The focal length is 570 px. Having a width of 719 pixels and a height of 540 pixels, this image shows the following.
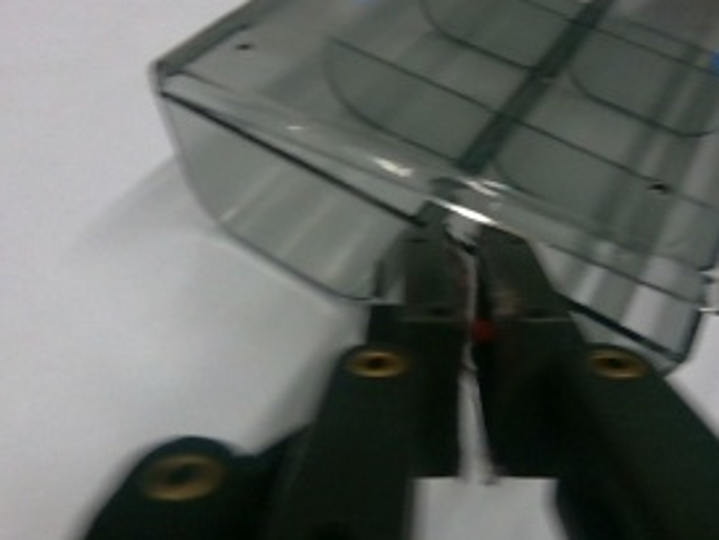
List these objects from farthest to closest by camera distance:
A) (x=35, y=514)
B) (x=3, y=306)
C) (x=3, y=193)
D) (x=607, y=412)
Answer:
(x=3, y=193), (x=3, y=306), (x=35, y=514), (x=607, y=412)

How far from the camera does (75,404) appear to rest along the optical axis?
0.445ft

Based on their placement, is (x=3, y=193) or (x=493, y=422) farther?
(x=3, y=193)

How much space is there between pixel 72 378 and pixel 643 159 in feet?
0.577

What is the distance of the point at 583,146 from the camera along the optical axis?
18.3 centimetres

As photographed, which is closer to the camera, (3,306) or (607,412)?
(607,412)

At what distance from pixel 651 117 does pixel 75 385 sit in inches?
7.64

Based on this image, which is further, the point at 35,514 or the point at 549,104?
the point at 549,104

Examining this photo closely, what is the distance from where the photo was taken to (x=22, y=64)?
0.207 meters

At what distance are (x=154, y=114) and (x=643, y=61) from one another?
18.1cm

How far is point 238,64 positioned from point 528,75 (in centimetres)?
11.1

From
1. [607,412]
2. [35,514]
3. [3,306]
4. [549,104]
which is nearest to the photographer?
[607,412]

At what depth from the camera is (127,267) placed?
0.157 metres

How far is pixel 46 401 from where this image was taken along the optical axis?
0.446 feet

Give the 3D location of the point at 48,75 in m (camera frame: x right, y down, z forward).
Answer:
(-0.106, -0.067, 0.204)

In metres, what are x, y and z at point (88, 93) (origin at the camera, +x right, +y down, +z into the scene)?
(-0.090, -0.059, 0.198)

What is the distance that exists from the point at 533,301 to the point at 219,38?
0.336 feet

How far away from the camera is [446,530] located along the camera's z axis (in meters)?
0.119

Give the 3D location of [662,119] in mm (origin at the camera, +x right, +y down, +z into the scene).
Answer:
(107, -53, 191)

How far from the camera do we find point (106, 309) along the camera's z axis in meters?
0.150

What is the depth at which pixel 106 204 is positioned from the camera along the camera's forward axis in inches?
6.70

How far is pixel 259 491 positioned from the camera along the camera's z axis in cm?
6.3

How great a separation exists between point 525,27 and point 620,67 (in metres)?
0.041
